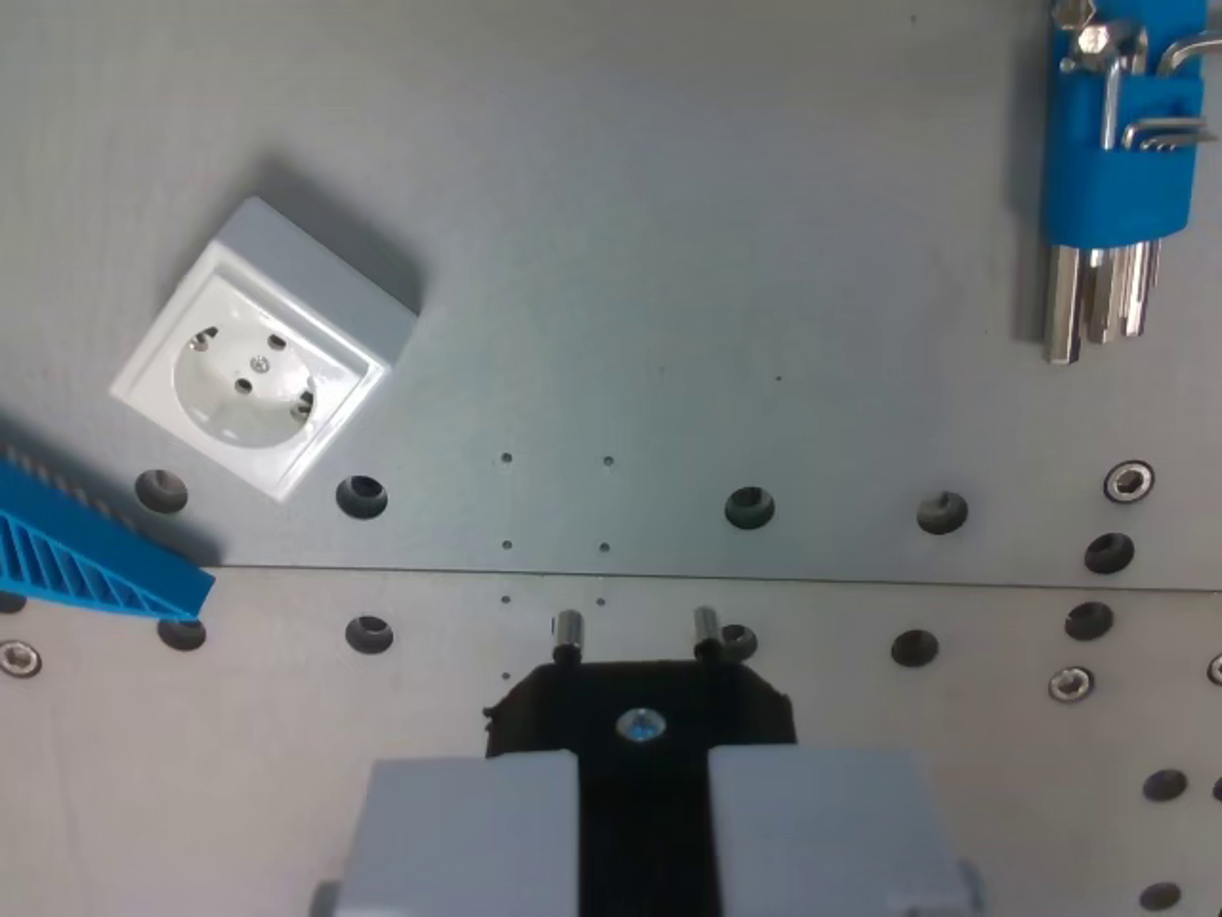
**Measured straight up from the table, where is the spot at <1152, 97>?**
Its height is 0.017 m.

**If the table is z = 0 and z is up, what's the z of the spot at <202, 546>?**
It's 0.000 m up.

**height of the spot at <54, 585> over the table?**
It's 0.031 m up.

